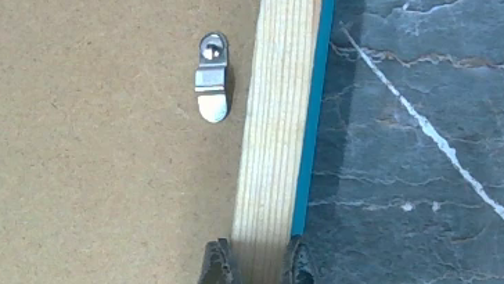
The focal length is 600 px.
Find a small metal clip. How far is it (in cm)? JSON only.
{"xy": [212, 47], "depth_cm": 15.7}
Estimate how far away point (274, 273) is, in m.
0.118
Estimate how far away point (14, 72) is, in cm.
16.8
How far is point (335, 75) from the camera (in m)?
0.157
